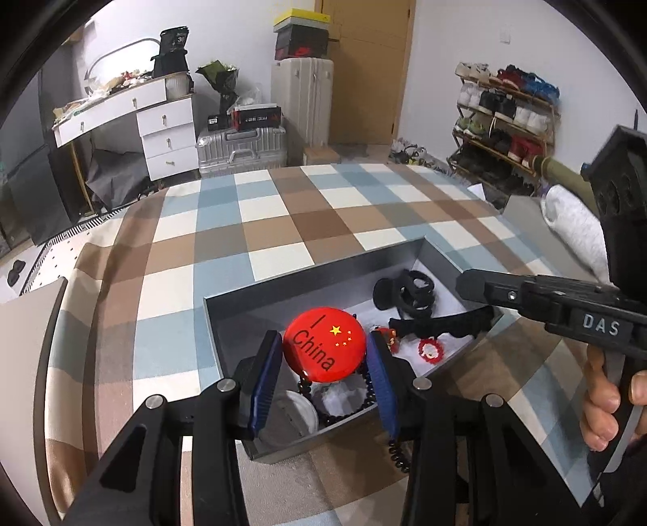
- Which of the white desk seen at <149, 96> or the grey box seen at <307, 279> is the shorter distance from the camera? Use a full sentence.
- Looking at the white desk seen at <149, 96> and the grey box seen at <307, 279>, the camera sits closer to the grey box.
- From where this photo was taken, how far away is the black hair clip seen at <441, 326>, in mm? Use a full sentence.
- Along the camera's viewing axis, the black hair clip seen at <441, 326> is 153 millimeters out.
- For this image, determine the depth of point <465, 113>. Measure in mm. Use a full sentence.
- From the viewpoint of this photo, point <465, 113> is 1193 millimeters away.
- closer one? point <164, 372> / point <193, 206>
Use a full sentence.
- From the camera's viewpoint, the closer of point <164, 372> and point <193, 206> is point <164, 372>.
- Distance of point <448, 336> from the lens, in mm? Tell me briefly.
- Along the camera's viewing axis, point <448, 336> is 188 millimeters out.
- Let me know the depth of point <202, 90>. Measure in mm. Tell me briefly.
- Point <202, 90> lies at roughly 1201 millimeters from the camera.
- The white desk seen at <149, 96> from the grey box seen at <307, 279>, distance, in mm? Use a full sentence.
- The distance separating the white desk seen at <149, 96> and the grey box seen at <307, 279> is roughly 1471 millimeters.
